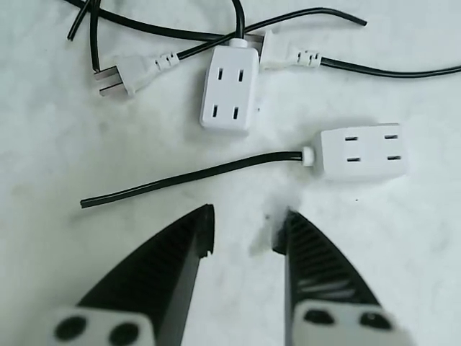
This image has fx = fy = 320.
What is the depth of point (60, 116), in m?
0.20
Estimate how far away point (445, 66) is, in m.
0.21
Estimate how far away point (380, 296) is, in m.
0.18
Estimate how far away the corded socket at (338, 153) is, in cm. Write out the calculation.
Physical size ≈ 5.3 cm
Endpoints: (303, 156), (404, 150)
Apparent size = √((404 - 303)² + (156 - 150)²) = 101 px
Distance from the camera = focal length · physical size / apparent size = 320 · 5.3 / 101 = 16.8 cm
